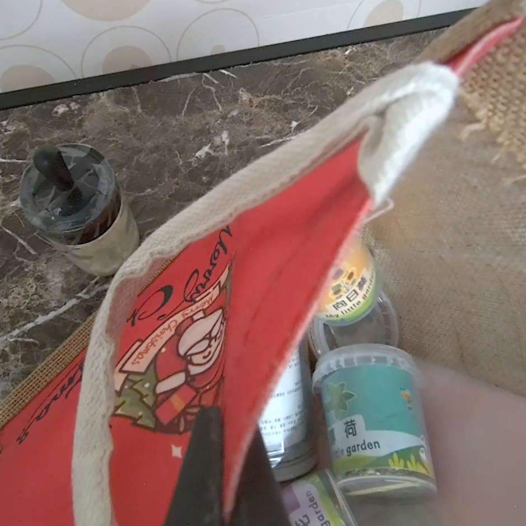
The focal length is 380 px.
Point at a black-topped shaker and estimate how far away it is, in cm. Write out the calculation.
Pixel: (74, 208)
Edge pixels: (48, 242), (112, 169)
Span in the image = √((112 − 48)² + (242 − 169)²) = 97 px
Physical span ≈ 6.1 cm
Depth = focal length × physical span / span in the image = 380 × 6.1 / 97 = 23.9 cm
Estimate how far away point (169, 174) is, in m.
0.381
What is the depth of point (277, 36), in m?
0.467
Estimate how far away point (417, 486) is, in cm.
20.8
